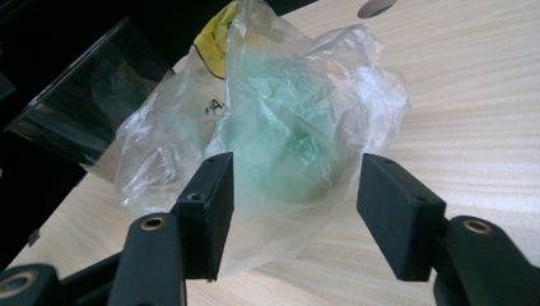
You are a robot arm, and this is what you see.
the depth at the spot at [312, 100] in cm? I'd estimate 17 cm.
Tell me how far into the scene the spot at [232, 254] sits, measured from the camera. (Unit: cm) Approximately 15 cm.
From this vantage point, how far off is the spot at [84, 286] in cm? 6 cm.
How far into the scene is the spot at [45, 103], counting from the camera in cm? Its depth is about 22 cm.
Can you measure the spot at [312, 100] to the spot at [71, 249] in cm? My estimate is 42 cm.
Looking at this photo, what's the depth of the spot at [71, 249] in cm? Estimated at 40 cm.
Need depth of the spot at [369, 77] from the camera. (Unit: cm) I'd say 18 cm.
